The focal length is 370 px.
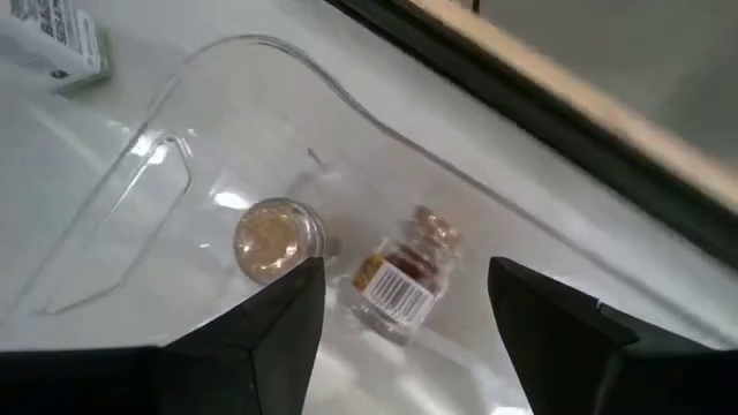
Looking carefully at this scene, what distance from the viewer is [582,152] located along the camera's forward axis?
0.202 m

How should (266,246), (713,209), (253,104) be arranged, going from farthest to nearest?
(253,104) → (713,209) → (266,246)

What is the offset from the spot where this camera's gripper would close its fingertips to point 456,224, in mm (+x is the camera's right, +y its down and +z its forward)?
(35, -10, 101)

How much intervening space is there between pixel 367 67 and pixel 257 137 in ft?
0.262

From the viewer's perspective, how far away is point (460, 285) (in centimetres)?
20.6

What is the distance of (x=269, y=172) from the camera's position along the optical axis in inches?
8.94

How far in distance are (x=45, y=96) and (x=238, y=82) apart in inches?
5.45

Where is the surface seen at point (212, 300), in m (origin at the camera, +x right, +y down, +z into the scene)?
(-0.097, 0.054, 0.221)

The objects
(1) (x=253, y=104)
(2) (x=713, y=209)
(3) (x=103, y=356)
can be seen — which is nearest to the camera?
(3) (x=103, y=356)

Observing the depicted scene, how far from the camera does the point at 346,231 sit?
217 millimetres

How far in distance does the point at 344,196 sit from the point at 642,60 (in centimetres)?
18.7

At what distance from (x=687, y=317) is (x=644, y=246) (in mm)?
41

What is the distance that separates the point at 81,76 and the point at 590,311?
0.299 meters

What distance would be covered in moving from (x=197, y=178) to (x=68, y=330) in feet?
0.404

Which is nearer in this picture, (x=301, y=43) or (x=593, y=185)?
(x=593, y=185)

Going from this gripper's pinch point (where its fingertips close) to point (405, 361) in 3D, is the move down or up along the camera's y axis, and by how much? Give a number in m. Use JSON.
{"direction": "down", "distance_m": 0.065}

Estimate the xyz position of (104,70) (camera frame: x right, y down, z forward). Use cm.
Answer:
(-17.8, -9.1, 24.3)

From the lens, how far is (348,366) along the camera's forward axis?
0.208 metres

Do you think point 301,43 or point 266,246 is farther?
point 301,43

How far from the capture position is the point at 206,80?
240 millimetres

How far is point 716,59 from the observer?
20.6 centimetres

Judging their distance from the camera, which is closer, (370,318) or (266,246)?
(266,246)

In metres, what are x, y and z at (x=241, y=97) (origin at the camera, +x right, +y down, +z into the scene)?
(-0.085, -0.070, 0.236)

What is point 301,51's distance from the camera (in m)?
0.235

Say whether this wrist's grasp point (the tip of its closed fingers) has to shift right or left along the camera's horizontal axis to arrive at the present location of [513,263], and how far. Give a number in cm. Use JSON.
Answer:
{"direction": "right", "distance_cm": 2.6}

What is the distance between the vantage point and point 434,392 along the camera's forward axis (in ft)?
0.659

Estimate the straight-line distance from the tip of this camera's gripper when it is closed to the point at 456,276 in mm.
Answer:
105
